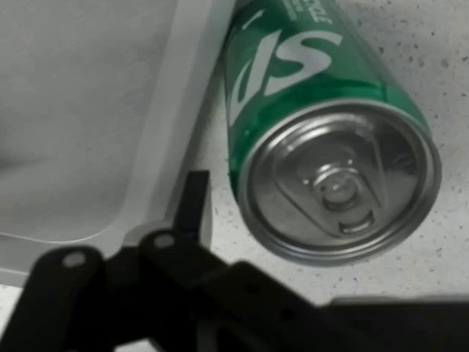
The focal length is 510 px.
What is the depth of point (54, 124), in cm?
23.1
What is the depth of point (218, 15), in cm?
19.6
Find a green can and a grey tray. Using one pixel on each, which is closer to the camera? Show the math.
Green can: pixel (335, 173), depth ≈ 13.0 cm
Grey tray: pixel (20, 5), depth ≈ 20.3 cm
Depths: 13.0 < 20.3
Answer: green can
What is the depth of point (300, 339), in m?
0.076
